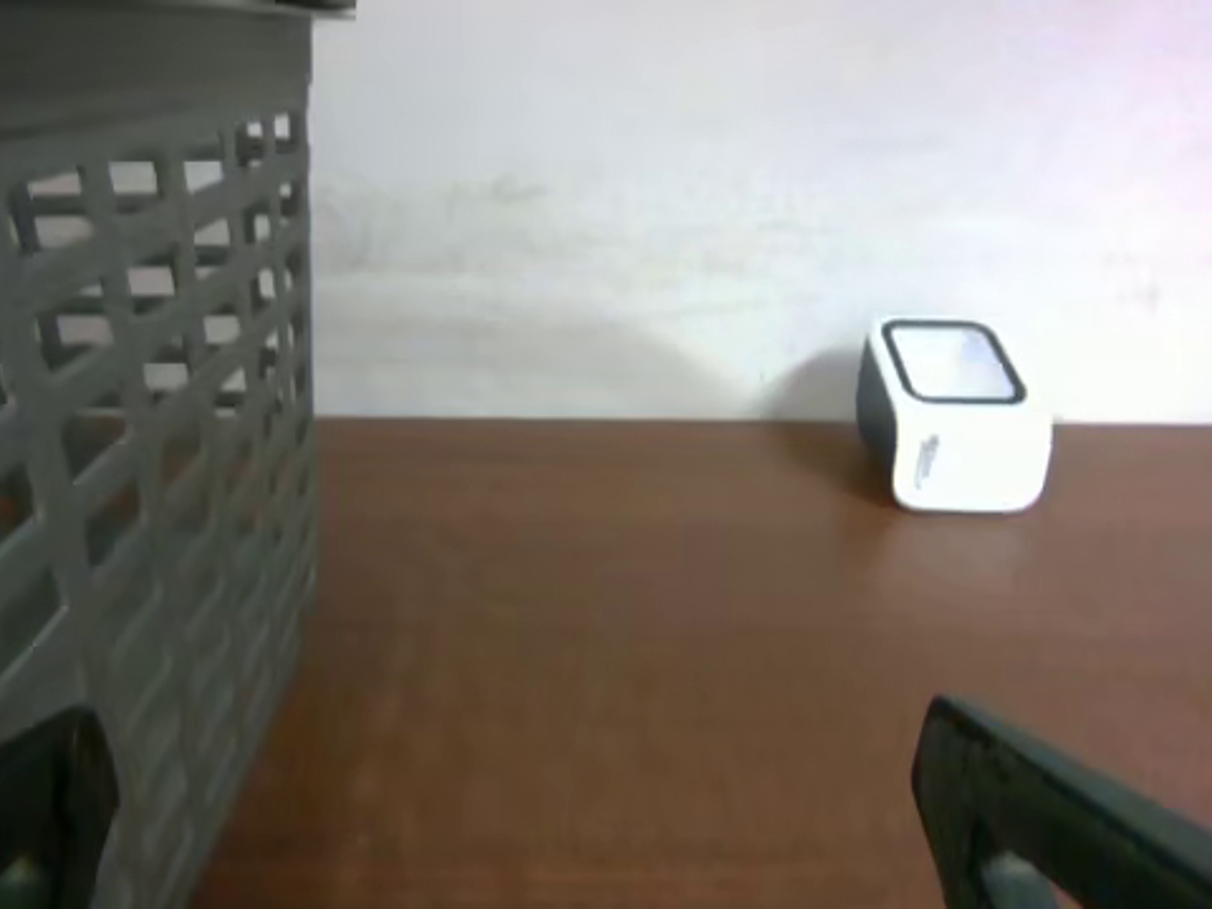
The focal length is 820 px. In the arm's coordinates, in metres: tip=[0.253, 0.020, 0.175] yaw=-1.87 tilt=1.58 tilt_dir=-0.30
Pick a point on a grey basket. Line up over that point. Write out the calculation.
Grey basket: at (16, 468)
Going straight down, the gripper lands: below the image
Gap right in the image ≈ -0.089 m
Gap up in the image ≈ 0.059 m
Image right, in the arm's axes = (cos(yaw), sin(yaw)) = (cos(-1.87), sin(-1.87)) = (-0.295, -0.956)
Image up, in the arm's axes = (-sin(yaw), cos(yaw)) = (0.956, -0.295)
Move = gap right × image right + gap up × image up = -0.089 × (-0.295, -0.956) + 0.059 × (0.956, -0.295) = (0.083, 0.068) m
Goal = tip + move = (0.253, 0.020) + (0.083, 0.068) = (0.336, 0.088) m
Length of the move = √(0.083² + 0.068²) = 0.107 m
Lined up before the move (within 0.02 m)? 0.107 ≥ 0.02, so no
